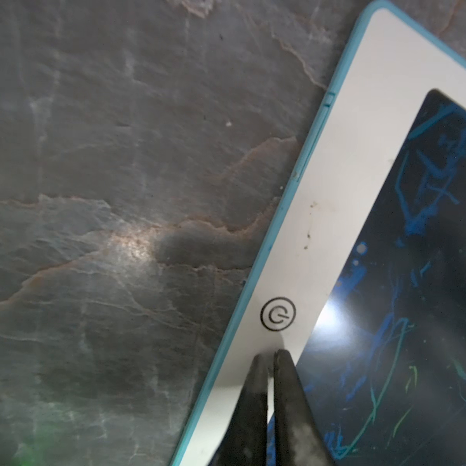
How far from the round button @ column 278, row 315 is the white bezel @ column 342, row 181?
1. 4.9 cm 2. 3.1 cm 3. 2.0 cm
1. 4.9 cm
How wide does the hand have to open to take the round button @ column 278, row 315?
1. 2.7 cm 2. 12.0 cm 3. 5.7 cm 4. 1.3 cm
4. 1.3 cm
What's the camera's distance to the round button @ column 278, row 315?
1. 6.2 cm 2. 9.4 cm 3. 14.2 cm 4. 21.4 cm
2. 9.4 cm
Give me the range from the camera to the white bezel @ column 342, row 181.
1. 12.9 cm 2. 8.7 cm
2. 8.7 cm
